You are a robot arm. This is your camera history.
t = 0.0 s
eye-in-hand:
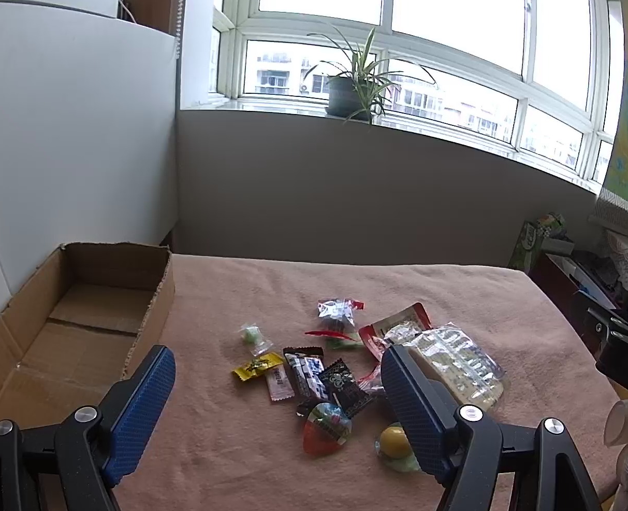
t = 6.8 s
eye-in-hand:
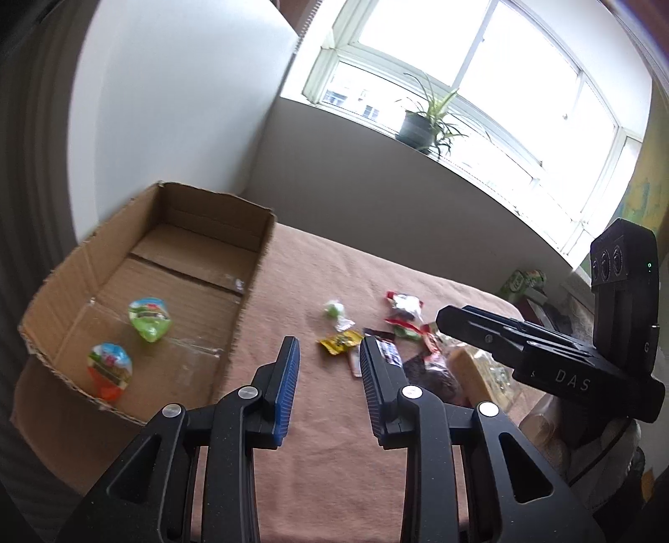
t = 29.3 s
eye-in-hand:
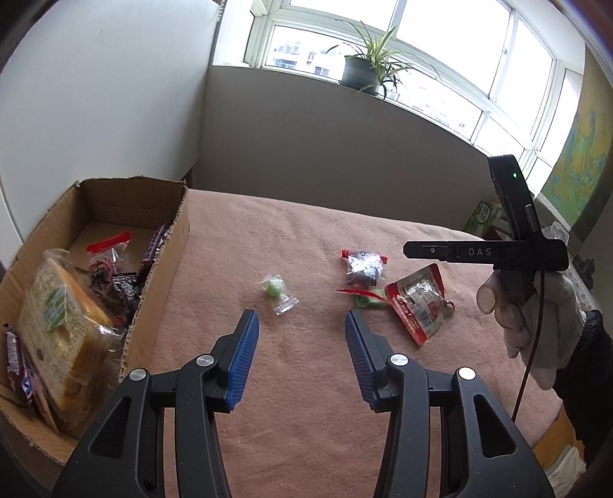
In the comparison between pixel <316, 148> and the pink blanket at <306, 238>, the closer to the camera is the pink blanket at <306, 238>.
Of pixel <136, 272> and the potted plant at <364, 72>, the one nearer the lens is pixel <136, 272>.
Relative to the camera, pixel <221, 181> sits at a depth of 73.7 cm.
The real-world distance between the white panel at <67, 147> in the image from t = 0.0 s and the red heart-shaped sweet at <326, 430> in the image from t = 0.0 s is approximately 46.3 cm.
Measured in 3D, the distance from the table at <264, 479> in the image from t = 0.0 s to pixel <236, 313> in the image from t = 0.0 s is 20.2 cm.
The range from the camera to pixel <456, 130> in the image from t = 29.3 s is 128.0 cm.
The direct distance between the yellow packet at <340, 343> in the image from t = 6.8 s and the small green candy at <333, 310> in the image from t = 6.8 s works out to 4.6 cm.
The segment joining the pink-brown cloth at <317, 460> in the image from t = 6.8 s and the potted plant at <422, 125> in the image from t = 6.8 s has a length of 88.6 cm.
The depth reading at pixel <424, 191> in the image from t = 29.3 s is 77.8 cm.
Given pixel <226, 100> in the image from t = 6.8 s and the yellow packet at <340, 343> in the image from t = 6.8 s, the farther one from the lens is pixel <226, 100> in the image from t = 6.8 s.
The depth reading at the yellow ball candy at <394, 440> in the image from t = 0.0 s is 22.8 cm.
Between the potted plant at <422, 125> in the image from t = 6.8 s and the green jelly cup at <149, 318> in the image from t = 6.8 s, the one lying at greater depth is the potted plant.
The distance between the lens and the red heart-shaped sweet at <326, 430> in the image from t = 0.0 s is 23.6 cm.
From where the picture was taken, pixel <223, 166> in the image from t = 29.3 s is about 70.0 cm away.
